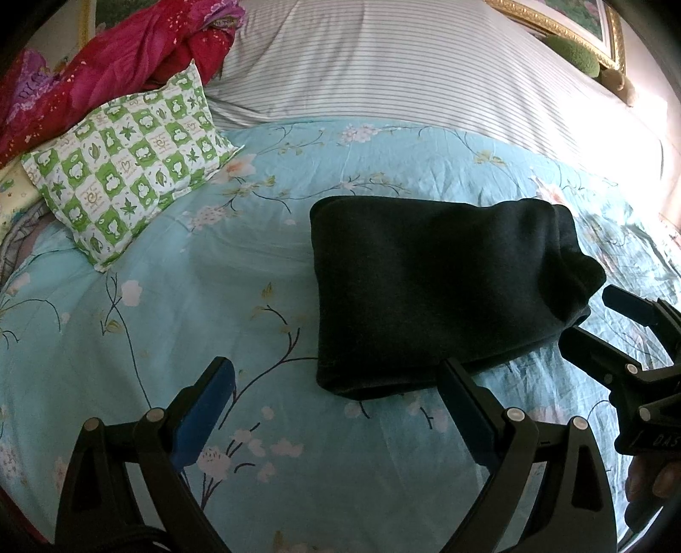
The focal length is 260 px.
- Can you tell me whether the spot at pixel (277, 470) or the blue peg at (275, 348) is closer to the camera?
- blue peg not found
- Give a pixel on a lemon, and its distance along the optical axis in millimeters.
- can't see any lemon
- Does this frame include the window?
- no
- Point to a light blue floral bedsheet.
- (213, 263)
